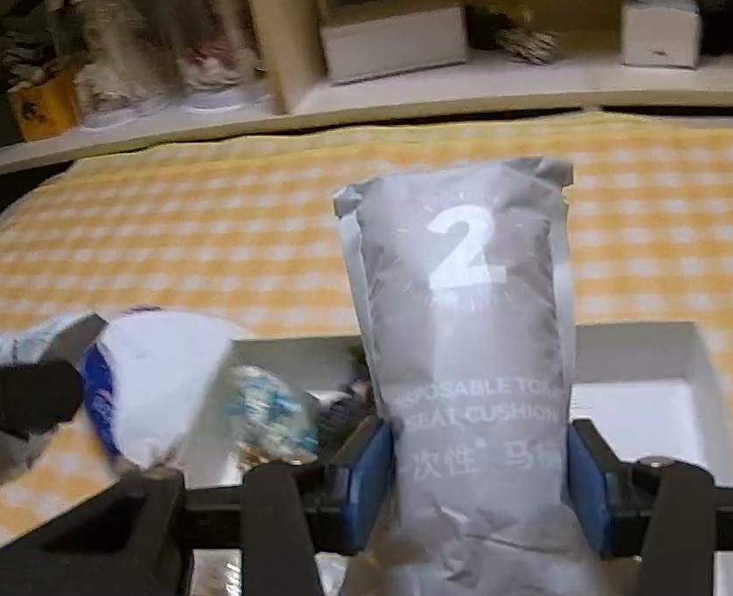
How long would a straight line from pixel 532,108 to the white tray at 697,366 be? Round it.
About 42 cm.
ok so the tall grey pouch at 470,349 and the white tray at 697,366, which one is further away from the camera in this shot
The white tray.
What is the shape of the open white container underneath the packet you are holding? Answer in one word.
Rectangular
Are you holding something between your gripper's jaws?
Yes, there is a packet between my gripper's jaws.
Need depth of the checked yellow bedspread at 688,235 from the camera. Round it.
About 49 cm.
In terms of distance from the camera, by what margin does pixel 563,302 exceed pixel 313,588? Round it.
About 8 cm.
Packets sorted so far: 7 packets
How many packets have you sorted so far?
7 packets
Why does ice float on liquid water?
Ice floats because it is less dense than liquid water.
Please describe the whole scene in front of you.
My gripper is holding a silvery-grey packet above an open white container with a few items in it. The container rests on a yellow-and-white checked cloth, with a white and blue item to its left. Behind the cloth is a pale shelf with white boxes, clear covers and other objects on it.
